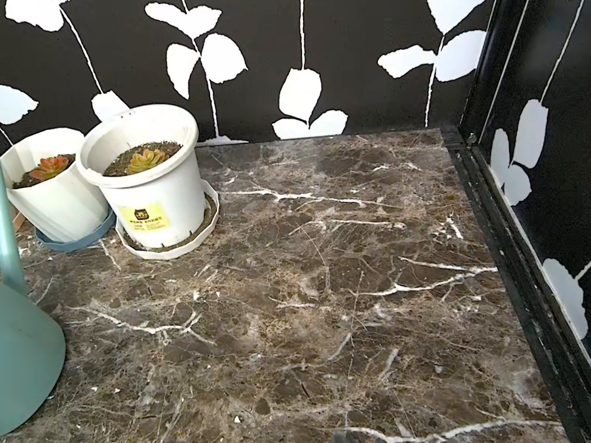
The real-world length of the round white pot @ (x=157, y=198) comes to approximately 19.8 cm.
The round white pot @ (x=157, y=198) is roughly 13.9 cm across.
The picture puts the round white pot @ (x=157, y=198) at a depth of 50.6 cm.
